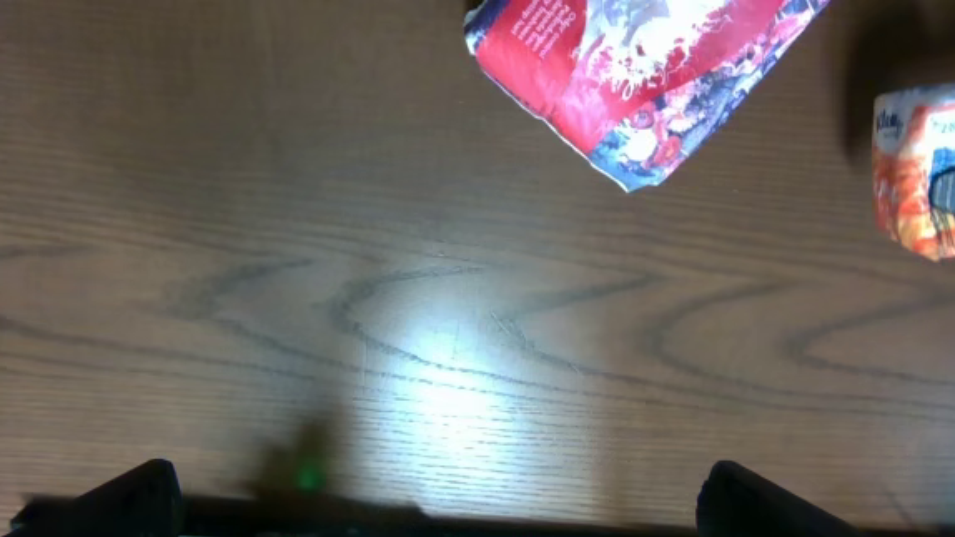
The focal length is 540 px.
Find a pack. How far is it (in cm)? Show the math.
Position in the image: (924, 175)
Endpoints: (918, 87), (918, 253)
Size in the image = 253 − 87 = 166 px
Physical size ≈ 8.0 cm
Depth = focal length × physical size ÷ size in the image = 540 × 8.0 ÷ 166 = 26.0 cm
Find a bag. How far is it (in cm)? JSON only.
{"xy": [631, 75], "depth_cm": 24.9}
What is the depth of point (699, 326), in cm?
35.4
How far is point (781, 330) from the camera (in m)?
0.35
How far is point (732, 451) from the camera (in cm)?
38.6
